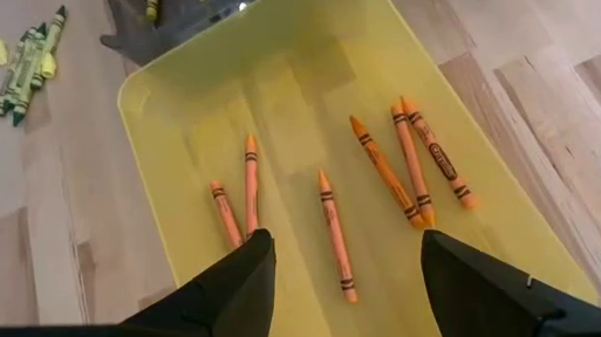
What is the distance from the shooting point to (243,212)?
28.7 cm

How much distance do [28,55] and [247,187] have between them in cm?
29.1

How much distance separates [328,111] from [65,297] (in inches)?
10.14

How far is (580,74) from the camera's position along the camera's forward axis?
24.9cm

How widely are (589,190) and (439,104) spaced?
109 millimetres

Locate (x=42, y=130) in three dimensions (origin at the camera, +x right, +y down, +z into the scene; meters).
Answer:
(-0.241, -0.035, 0.369)

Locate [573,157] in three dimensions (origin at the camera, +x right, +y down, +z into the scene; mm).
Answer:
(176, -7, 236)

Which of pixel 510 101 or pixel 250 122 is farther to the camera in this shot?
pixel 250 122

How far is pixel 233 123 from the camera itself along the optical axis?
0.31 meters

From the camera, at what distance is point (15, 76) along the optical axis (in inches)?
15.57

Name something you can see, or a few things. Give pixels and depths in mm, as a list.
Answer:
- crayons [335,224]: 261 mm
- yellow bin [159,76]: 291 mm

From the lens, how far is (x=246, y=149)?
0.30 metres

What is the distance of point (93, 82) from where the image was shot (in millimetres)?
369

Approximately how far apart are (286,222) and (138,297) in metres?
0.13

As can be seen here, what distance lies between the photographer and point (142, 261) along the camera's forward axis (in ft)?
0.98

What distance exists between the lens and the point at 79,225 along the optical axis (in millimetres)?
326

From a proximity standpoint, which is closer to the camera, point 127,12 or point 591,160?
point 591,160

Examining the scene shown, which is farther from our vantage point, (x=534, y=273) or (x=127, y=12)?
(x=127, y=12)
